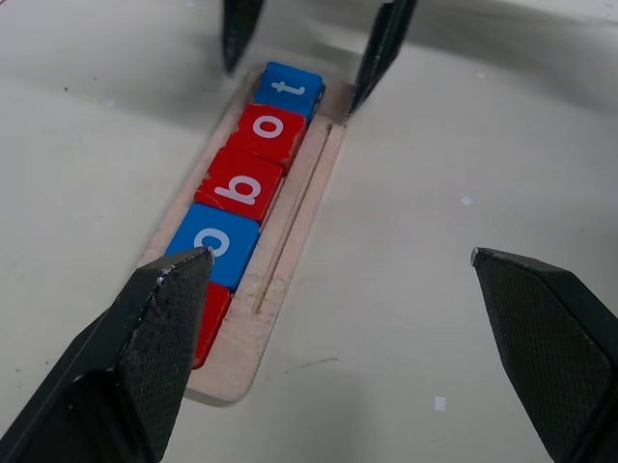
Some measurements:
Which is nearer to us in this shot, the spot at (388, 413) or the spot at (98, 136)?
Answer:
I'd say the spot at (388, 413).
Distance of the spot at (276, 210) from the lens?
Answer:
Roughly 162 mm.
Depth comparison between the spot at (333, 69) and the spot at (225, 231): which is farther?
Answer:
The spot at (333, 69), I'd say.
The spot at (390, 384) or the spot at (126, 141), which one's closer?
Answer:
The spot at (390, 384), by the look of it.
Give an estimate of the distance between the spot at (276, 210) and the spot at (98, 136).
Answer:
Approximately 96 mm.
